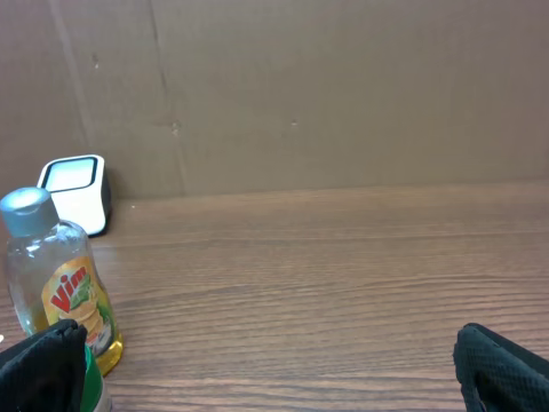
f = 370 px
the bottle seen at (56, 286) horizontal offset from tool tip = left: 15.9 centimetres
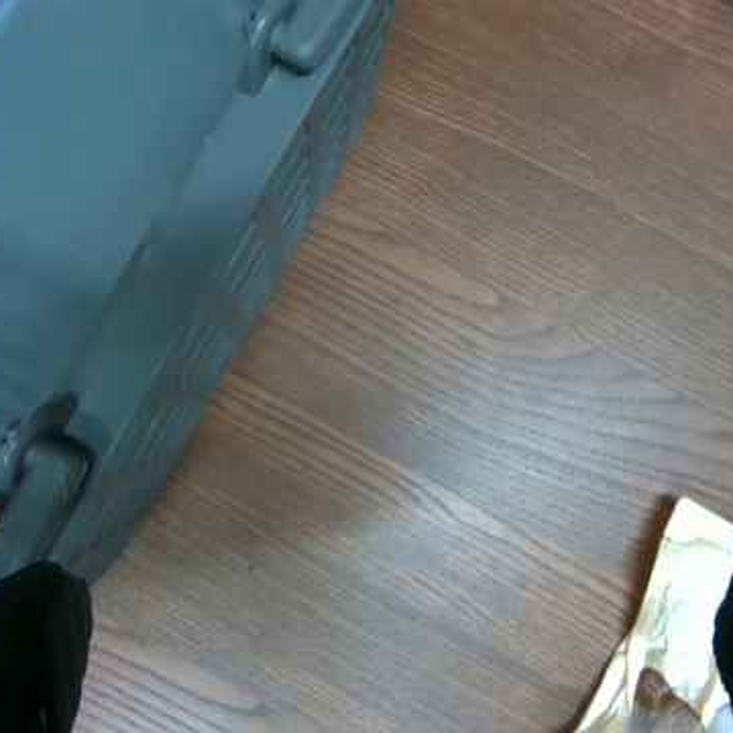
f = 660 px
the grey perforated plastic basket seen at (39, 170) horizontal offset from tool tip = left: 21.3 centimetres
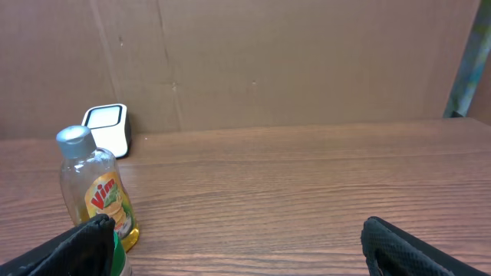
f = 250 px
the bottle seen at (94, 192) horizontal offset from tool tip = left: 15.9 centimetres
